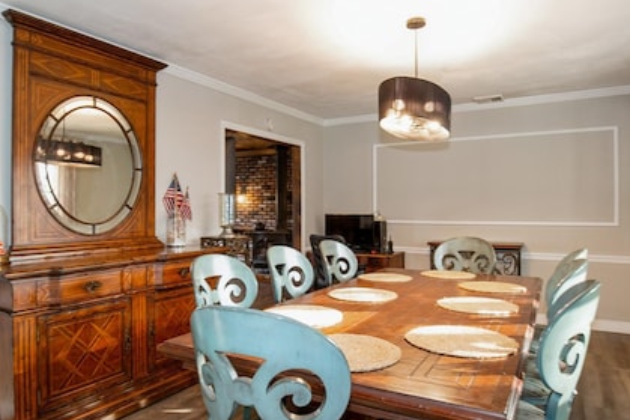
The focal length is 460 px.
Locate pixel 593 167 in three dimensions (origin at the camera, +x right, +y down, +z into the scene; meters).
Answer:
(2.83, -0.43, 4.89)

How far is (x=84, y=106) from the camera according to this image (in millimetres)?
2990

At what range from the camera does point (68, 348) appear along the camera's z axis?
2.44 meters

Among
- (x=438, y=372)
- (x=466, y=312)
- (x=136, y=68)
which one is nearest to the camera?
(x=438, y=372)

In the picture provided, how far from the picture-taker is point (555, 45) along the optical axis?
11.4 ft

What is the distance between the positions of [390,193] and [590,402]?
10.6 ft

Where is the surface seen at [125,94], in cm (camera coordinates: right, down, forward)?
(-139, -85, 328)

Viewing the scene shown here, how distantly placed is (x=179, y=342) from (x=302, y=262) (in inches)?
49.7

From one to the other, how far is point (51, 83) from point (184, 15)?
0.94 m

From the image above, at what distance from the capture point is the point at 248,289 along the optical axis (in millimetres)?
2251

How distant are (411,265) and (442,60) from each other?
8.85ft

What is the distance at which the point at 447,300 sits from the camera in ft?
7.63

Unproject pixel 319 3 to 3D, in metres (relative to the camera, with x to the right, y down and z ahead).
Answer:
(0.02, -1.19, 2.65)

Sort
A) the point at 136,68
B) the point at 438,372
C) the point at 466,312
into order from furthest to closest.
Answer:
the point at 136,68 > the point at 466,312 > the point at 438,372

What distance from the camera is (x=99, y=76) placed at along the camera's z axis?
10.2ft

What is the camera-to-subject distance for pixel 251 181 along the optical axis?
816 centimetres

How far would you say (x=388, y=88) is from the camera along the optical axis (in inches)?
104

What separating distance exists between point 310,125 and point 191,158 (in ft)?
7.52

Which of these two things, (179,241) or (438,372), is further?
(179,241)

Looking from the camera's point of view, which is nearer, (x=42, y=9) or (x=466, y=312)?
(x=466, y=312)

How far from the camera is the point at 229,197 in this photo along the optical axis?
4037 mm

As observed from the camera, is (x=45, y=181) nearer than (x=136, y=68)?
Yes

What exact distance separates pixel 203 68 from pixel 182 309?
2010 millimetres
